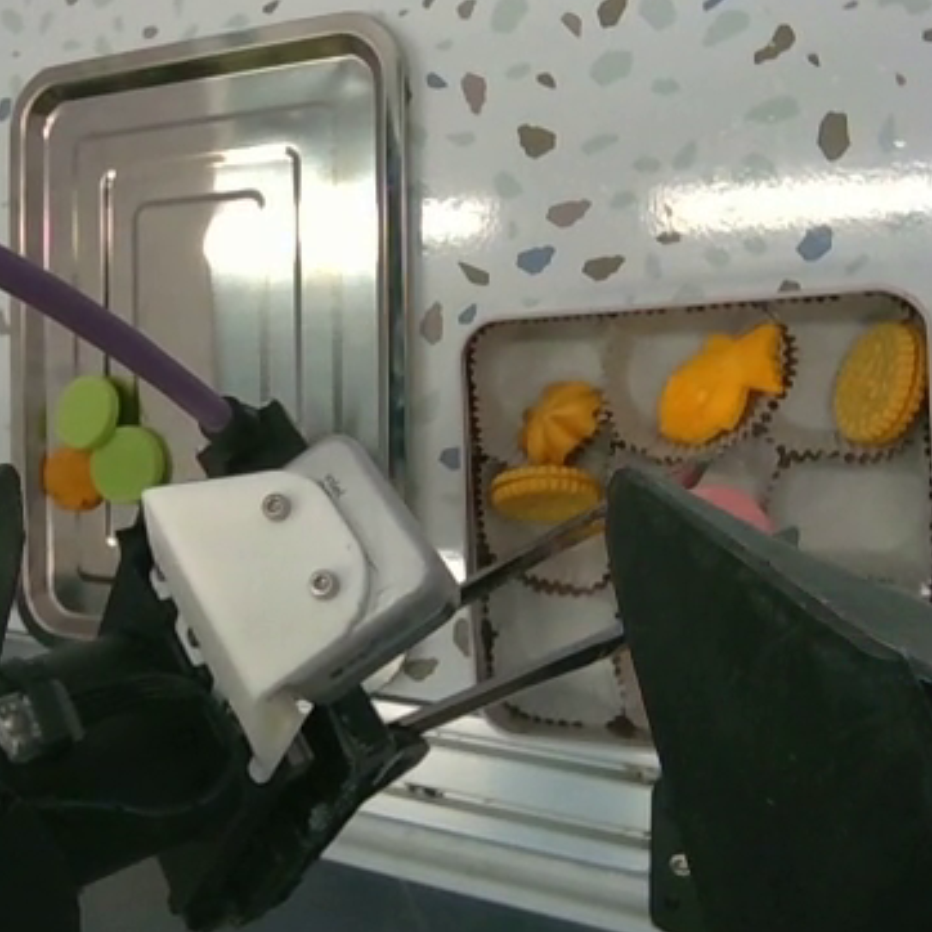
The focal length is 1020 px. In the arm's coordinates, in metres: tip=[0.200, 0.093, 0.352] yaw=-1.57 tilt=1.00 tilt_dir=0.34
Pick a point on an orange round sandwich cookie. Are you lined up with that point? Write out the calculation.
Orange round sandwich cookie: at (881, 379)
Going straight down, the gripper lands at: (665, 441)
Offset right in the image ≈ 0.083 m
Offset up in the image ≈ 0.024 m
Image right, in the arm's axes = (cos(yaw), sin(yaw)) = (cos(-1.57), sin(-1.57)) = (0.001, -1.000)
Image up, in the arm's axes = (-sin(yaw), cos(yaw)) = (1.000, 0.001)
Move = offset right × image right + offset up × image up = 0.083 × (0.001, -1.000) + 0.024 × (1.000, 0.001) = (0.024, -0.083) m
New position = tip + move = (0.200, 0.093) + (0.024, -0.083) = (0.224, 0.010) m
Distance to move = √(0.024² + (-0.083)²) = 0.086 m
Lined up (within 0.02 m)? 0.086 ≥ 0.02, so no
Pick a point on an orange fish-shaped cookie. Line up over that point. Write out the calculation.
Orange fish-shaped cookie: at (704, 395)
Going straight down, the gripper lands at: (665, 441)
Offset right in the image ≈ 0.017 m
Offset up in the image ≈ 0.019 m
Image right, in the arm's axes = (cos(yaw), sin(yaw)) = (cos(-1.57), sin(-1.57)) = (0.001, -1.000)
Image up, in the arm's axes = (-sin(yaw), cos(yaw)) = (1.000, 0.001)
Move = offset right × image right + offset up × image up = 0.017 × (0.001, -1.000) + 0.019 × (1.000, 0.001) = (0.019, -0.017) m
New position = tip + move = (0.200, 0.093) + (0.019, -0.017) = (0.219, 0.076) m
Distance to move = √(0.019² + (-0.017)²) = 0.025 m
Lined up to begin with (within 0.02 m)? 0.025 ≥ 0.02, so no
